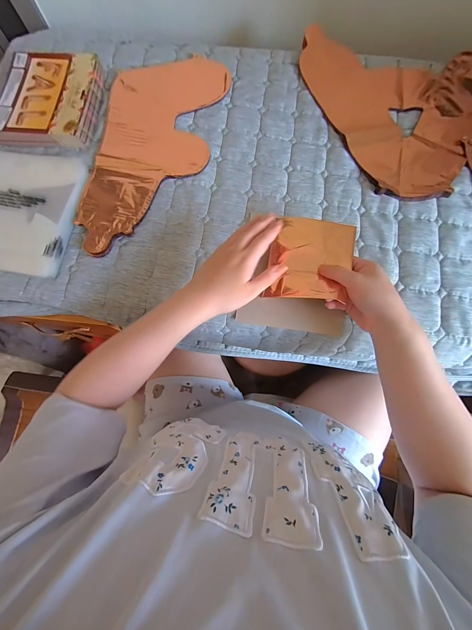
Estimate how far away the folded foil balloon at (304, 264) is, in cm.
38.2
